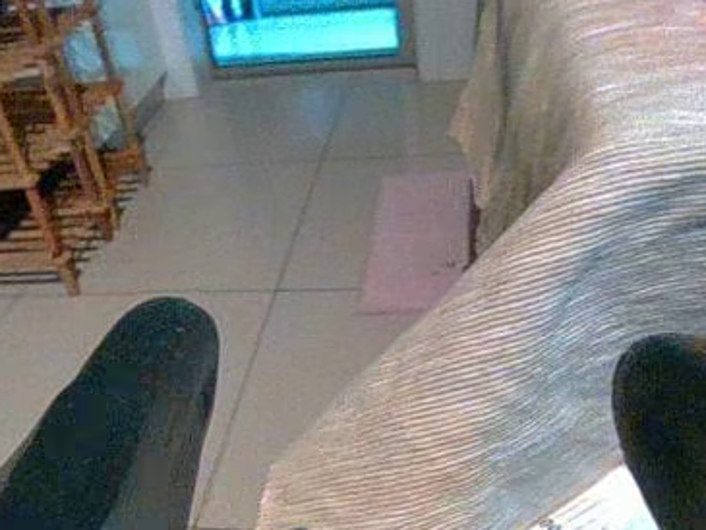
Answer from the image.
- depth from camera for the spot at (461, 351)
Roughly is fine.
- 18cm
- Tell me the distance from the camera to the spot at (554, 93). Roughly is fine.
- 23cm
- What is the depth value of the spot at (451, 440)? Roughly is fine.
- 18cm
- What is the distance between the camera and the spot at (113, 360)? Roughly is fine.
- 8cm
- Where along the depth axis is the spot at (534, 380), counting from the camera? Roughly is fine.
- 18cm
- Which object, the spot at (293, 505) or the spot at (666, 175), has more distance to the camera?
- The spot at (293, 505)
